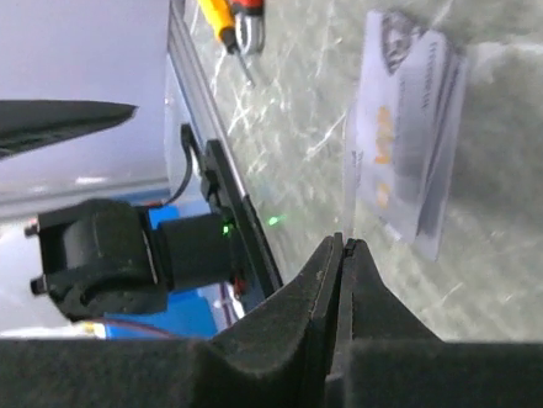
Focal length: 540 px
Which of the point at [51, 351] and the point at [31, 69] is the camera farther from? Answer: the point at [31, 69]
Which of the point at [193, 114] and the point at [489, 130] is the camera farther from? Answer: the point at [193, 114]
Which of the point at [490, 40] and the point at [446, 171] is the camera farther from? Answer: the point at [446, 171]
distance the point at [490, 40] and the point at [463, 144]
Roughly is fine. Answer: roughly 39 millimetres
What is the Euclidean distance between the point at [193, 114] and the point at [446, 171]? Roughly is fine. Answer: roughly 426 millimetres
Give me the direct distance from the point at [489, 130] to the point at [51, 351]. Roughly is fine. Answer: roughly 167 millimetres
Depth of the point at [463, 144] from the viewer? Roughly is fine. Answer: roughly 188 millimetres
